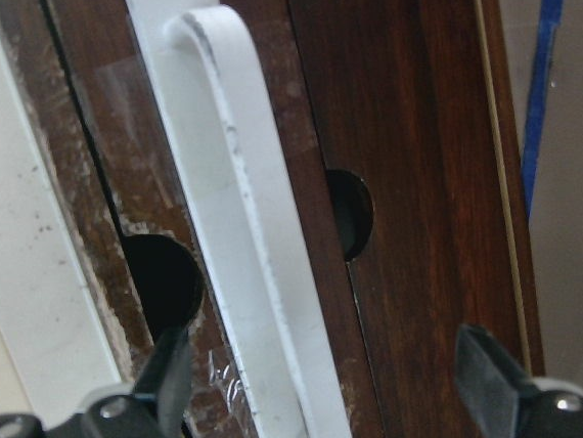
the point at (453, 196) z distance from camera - 22.0 centimeters
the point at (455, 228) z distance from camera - 22.2 centimeters
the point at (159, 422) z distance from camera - 10.8 centimeters
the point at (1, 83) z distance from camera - 13.4 centimeters
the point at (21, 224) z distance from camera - 14.1 centimeters
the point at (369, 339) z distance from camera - 20.5 centimeters
